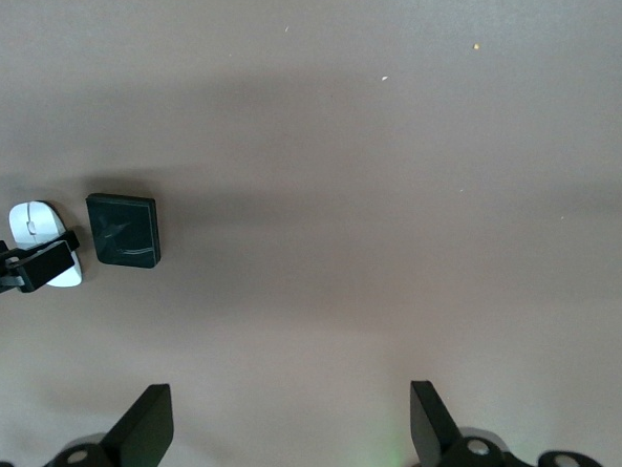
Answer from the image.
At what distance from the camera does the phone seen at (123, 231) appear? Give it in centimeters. 45.8cm.
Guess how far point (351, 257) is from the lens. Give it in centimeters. 46.1cm.
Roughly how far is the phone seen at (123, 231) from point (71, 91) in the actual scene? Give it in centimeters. 15.1cm.
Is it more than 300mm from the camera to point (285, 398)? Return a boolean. True
